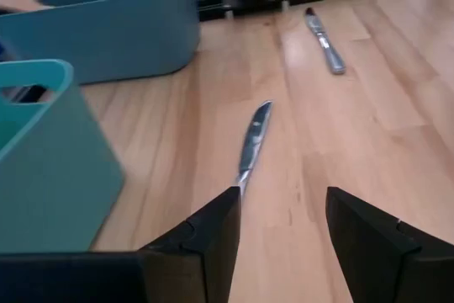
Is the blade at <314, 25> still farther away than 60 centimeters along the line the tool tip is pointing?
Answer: No
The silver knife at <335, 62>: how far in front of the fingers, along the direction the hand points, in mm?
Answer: Approximately 286 millimeters
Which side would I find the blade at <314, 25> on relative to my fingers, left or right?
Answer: Right
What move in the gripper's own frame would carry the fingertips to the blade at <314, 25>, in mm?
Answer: 77 millimeters right, 102 millimeters up, 391 millimeters forward
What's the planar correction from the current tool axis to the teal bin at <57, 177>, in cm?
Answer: 15.6 centimeters left, 2.6 centimeters down
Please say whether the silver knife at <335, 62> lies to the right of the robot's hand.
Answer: Yes
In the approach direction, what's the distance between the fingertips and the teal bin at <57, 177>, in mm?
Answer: Approximately 79 millimeters
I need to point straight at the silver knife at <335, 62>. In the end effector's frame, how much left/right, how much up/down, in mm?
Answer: 90 millimeters right, 47 millimeters up
